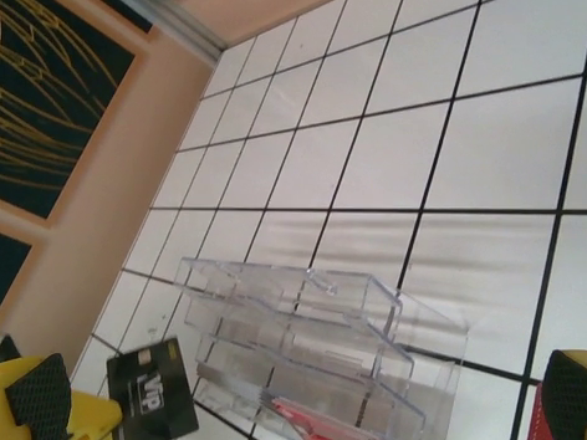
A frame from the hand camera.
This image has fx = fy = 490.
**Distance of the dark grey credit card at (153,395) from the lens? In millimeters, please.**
around 333 millimeters

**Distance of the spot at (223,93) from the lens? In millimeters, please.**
around 748 millimeters

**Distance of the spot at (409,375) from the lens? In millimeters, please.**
around 318 millimeters

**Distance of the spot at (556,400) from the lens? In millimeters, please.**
around 90 millimeters

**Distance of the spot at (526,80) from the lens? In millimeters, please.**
around 349 millimeters

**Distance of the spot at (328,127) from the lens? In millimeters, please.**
around 504 millimeters

